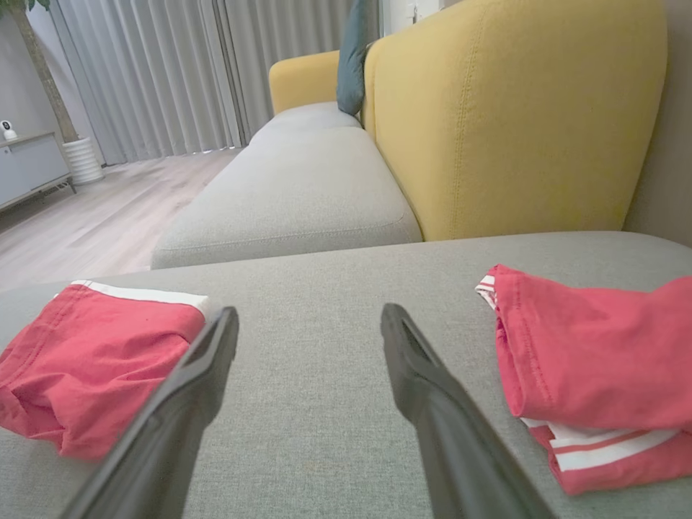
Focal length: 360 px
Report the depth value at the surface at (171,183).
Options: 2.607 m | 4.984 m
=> 2.607 m
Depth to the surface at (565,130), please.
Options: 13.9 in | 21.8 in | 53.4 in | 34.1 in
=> 21.8 in
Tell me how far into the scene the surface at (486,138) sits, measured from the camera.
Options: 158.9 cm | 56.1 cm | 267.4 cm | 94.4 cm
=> 56.1 cm
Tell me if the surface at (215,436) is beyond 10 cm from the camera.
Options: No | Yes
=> Yes
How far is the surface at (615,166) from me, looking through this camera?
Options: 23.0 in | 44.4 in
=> 23.0 in
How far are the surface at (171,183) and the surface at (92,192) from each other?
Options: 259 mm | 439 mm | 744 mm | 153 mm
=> 744 mm
